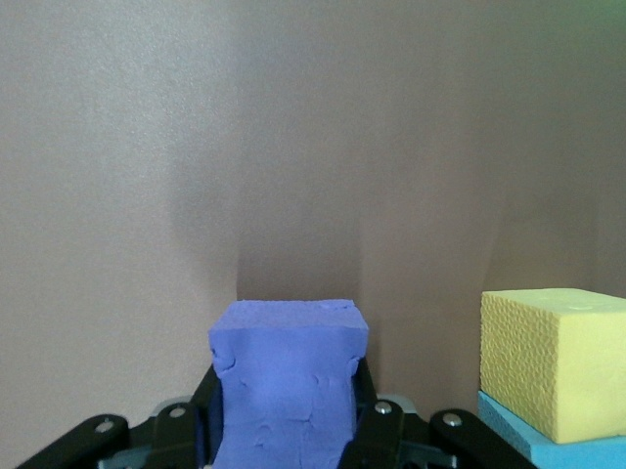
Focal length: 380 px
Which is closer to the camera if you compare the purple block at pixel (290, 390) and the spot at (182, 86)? purple block at pixel (290, 390)
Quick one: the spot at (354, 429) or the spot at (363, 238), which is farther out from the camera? spot at (363, 238)
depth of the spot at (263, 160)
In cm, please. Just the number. 19.9
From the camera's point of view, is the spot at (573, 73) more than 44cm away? No.
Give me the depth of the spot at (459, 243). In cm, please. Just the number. 21.9
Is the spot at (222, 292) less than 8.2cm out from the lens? No.
